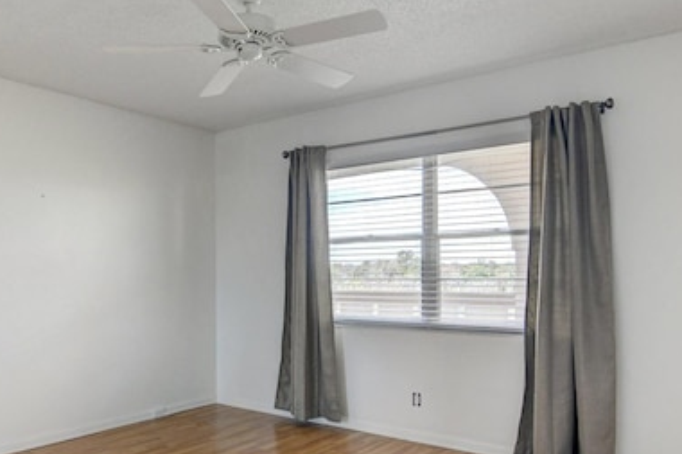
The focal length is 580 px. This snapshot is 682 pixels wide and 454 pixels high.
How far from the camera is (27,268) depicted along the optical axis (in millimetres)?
4166

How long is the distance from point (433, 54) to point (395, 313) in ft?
6.47

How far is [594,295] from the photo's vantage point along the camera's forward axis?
3740 millimetres

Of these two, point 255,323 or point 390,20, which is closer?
point 390,20

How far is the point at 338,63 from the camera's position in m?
3.98

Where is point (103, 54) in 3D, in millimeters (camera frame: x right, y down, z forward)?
(-1543, -1112, 3680)

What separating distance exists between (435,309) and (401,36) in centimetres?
201

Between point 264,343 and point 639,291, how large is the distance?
3.15 metres

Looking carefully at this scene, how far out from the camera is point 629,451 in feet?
12.0

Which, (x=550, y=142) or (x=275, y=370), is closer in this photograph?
(x=550, y=142)

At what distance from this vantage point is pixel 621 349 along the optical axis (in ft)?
12.3

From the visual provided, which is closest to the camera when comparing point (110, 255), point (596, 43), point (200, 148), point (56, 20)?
point (56, 20)

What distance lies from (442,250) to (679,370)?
1666 mm

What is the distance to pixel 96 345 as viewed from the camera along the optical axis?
4.60 meters

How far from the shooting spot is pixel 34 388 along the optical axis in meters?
4.13

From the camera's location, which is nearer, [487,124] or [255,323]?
[487,124]

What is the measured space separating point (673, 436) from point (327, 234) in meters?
2.78

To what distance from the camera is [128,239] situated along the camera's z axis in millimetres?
4941

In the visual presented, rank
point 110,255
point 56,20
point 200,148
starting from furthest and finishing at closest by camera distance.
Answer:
1. point 200,148
2. point 110,255
3. point 56,20

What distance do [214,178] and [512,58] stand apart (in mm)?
3079

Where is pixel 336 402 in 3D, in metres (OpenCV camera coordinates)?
(-0.04, 1.48, 4.77)

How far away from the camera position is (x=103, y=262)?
4711mm

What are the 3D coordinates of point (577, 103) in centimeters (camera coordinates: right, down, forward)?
(152, -80, 397)
